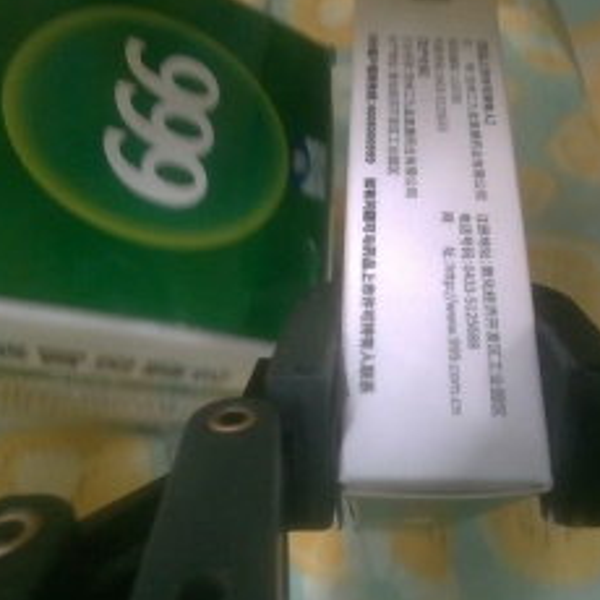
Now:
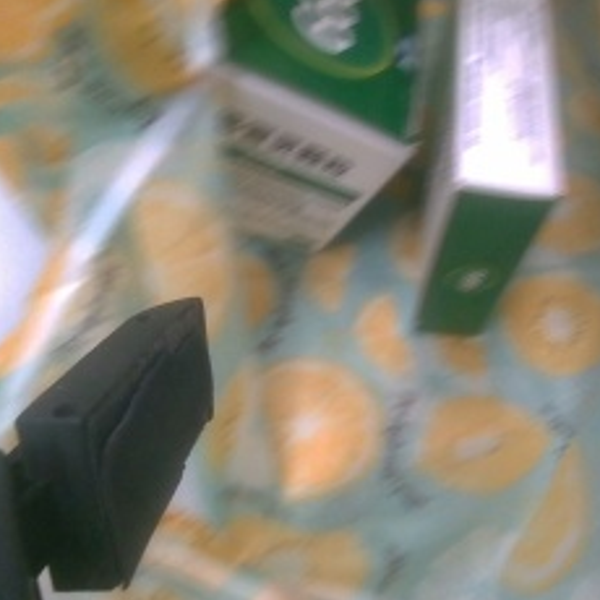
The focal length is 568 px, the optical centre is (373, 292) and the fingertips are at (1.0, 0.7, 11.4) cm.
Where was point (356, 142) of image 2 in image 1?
[220, 351]
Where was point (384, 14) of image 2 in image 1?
[264, 112]
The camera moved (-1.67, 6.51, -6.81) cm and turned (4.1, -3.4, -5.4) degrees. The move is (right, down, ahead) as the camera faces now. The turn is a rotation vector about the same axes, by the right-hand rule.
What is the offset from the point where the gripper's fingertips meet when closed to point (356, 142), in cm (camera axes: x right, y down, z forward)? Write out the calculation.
Same point in image 1: (220, 351)
Lens distortion: small
With the camera's turn undone = (220, 351) rotated by (-4.1, 3.4, 5.4) degrees = (248, 378)
Disparity in y = 378 - 142 = 236 px
Pixels from centre = 378 - 292 = 86 px
Depth = (focal length * move down - pixels from centre * move ahead) / disparity = (568 * 6.51 - 86 * (-6.81)) / 236 = (3697.68 - (-585.66)) / 236 = 4283.34 / 236 = 18.1 cm
Right of the camera = (x - centre x) * depth / focal length = (356 - 373) * 18.1 / 568 = -0.5 cm
Down from the camera = (y - centre y) * depth / focal length = (142 - 292) * 18.1 / 568 = -4.8 cm
Offset = (right, down, depth) - fingertips = (-0.5, -4.8, 18.1) - (1.0, 0.7, 11.4) = (-1.5, -5.5, 6.7) cm
Between the fingers? no
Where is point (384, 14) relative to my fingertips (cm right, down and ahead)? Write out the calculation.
Same point in image 1: (264, 112)
Lens distortion: small
With the camera's turn undone = (264, 112) rotated by (-4.1, 3.4, 5.4) degrees = (315, 150)
Disparity in y = 150 - 14 = 136 px
Pixels from centre = 150 - 292 = -142 px
Depth = (focal length * move down - pixels from centre * move ahead) / disparity = (568 * 6.51 - (-142) * (-6.81)) / 136 = (3697.68 - 967.02) / 136 = 2730.66 / 136 = 20.1 cm
Right of the camera = (x - centre x) * depth / focal length = (384 - 373) * 20.1 / 568 = 0.4 cm
Down from the camera = (y - centre y) * depth / focal length = (14 - 292) * 20.1 / 568 = -9.8 cm
Offset = (right, down, depth) - fingertips = (0.4, -9.8, 20.1) - (1.0, 0.7, 11.4) = (-0.6, -10.5, 8.7) cm
Between the fingers? no
